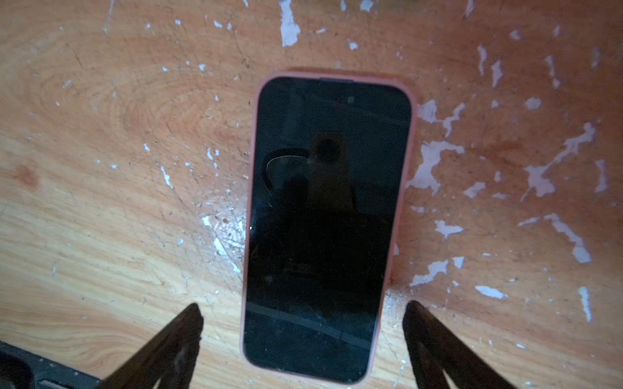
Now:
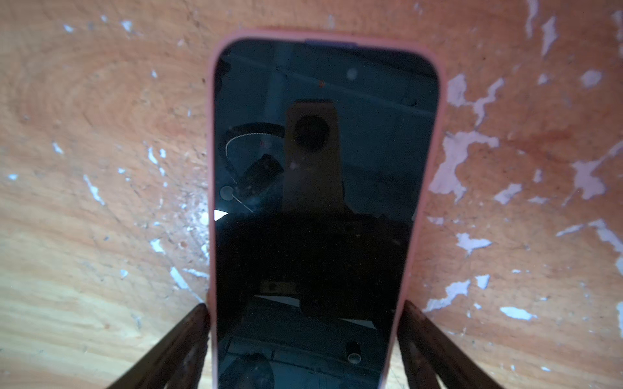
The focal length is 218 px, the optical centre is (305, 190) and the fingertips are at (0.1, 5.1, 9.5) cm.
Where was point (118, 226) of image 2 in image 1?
[180, 204]
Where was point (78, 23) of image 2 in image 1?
[171, 65]
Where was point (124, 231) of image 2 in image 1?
[184, 208]
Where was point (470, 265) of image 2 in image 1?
[447, 247]
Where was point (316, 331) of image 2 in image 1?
[322, 294]
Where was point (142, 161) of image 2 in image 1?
[202, 157]
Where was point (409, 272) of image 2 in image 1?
[394, 254]
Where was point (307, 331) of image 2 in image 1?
[315, 293]
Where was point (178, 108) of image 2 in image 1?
[230, 121]
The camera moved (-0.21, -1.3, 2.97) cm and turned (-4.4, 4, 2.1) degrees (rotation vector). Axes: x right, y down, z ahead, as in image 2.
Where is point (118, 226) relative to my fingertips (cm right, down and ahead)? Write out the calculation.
Match in image 1: (180, 204)
Lens distortion: small
With the camera's turn undone = (180, 204) rotated by (4.4, -4, -2.1) degrees = (160, 193)
Disparity in x = 160 − 118 = 42 px
Pixels from centre = 160 − 305 = -145 px
Depth = (focal length × move right − pixels from centre × move ahead) ÷ disparity = (218 × (-0.21) − (-145) × 2.97) ÷ 42 = (-45.78 − (-430.65)) ÷ 42 = 384.87 ÷ 42 = 9.2 cm
Right of the camera = (x − centre x) × depth ÷ focal length = (118 − 305) × 9.2 ÷ 218 = -7.9 cm
Down from the camera = (y − centre y) × depth ÷ focal length = (226 − 190) × 9.2 ÷ 218 = 1.5 cm
Offset = (right, down, depth) − fingertips = (-7.9, 1.5, 9.2) − (0.1, 5.1, 9.5) = (-8.0, -3.6, -0.3) cm
Between the fingers? no
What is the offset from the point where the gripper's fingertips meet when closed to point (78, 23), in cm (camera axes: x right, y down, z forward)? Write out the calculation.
Match in image 1: (171, 65)
Lens distortion: small
With the camera's turn undone = (171, 65) rotated by (4.4, -4, -2.1) degrees = (136, 41)
Disparity in x = 136 − 78 = 58 px
Pixels from centre = 136 − 305 = -169 px
Depth = (focal length × move right − pixels from centre × move ahead) ÷ disparity = (218 × (-0.21) − (-169) × 2.97) ÷ 58 = (-45.78 − (-501.93)) ÷ 58 = 456.15 ÷ 58 = 7.9 cm
Right of the camera ≈ -8.2 cm
Down from the camera ≈ -5.6 cm
Offset = (right, down, depth) − fingertips = (-8.2, -5.6, 7.9) − (0.1, 5.1, 9.5) = (-8.3, -10.7, -1.6) cm
Between the fingers? no
